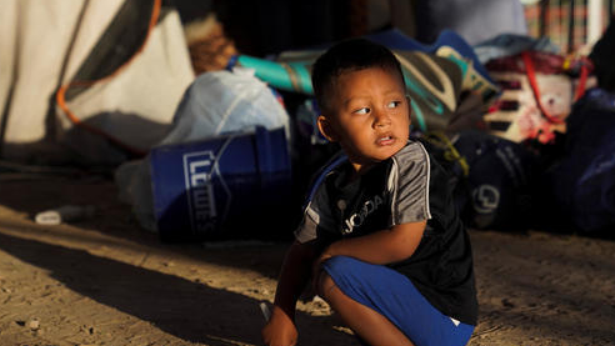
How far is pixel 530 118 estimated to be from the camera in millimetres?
4829

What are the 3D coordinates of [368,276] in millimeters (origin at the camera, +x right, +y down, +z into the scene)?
(139, 238, 1923)

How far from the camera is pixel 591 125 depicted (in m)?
3.92

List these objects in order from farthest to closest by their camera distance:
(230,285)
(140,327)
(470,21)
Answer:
(470,21) > (230,285) > (140,327)

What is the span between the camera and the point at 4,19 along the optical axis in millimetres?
5917

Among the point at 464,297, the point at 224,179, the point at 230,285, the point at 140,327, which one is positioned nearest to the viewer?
the point at 464,297

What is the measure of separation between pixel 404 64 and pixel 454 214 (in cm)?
205

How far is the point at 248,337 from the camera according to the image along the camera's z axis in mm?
2446

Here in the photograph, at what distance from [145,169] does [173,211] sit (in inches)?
13.2

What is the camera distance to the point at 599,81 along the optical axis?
249 inches

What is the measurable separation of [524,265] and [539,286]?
0.29 metres

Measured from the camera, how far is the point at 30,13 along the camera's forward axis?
5.86 meters

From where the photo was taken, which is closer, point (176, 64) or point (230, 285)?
point (230, 285)

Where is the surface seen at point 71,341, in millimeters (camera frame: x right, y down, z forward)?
(-673, 482, 2400)

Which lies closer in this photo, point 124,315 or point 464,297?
point 464,297

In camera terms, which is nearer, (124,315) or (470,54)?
(124,315)

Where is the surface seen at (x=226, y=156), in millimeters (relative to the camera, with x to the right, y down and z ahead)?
(-344, -69, 3588)

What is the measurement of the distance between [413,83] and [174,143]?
1.13 meters

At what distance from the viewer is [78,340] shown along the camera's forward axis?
2409 millimetres

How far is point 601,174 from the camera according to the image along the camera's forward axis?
146 inches

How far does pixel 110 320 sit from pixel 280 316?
2.51ft

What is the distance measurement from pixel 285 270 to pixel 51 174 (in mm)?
3752

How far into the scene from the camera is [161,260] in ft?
11.1
